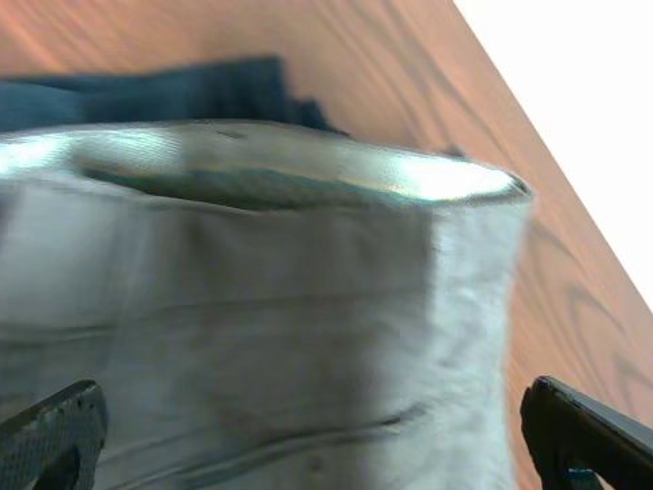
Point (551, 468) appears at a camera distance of 9 centimetres.
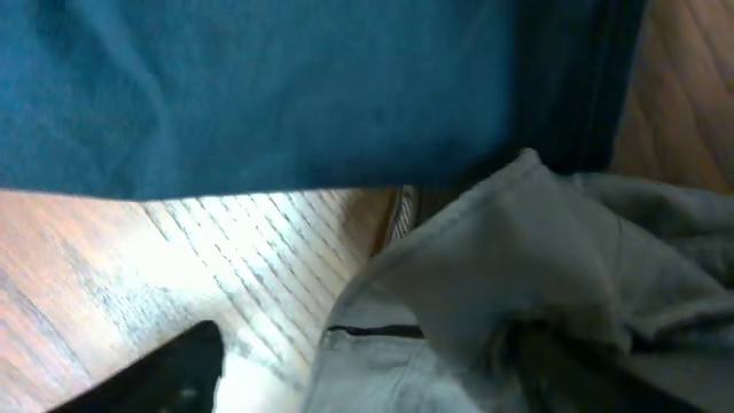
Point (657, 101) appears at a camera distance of 15 centimetres.
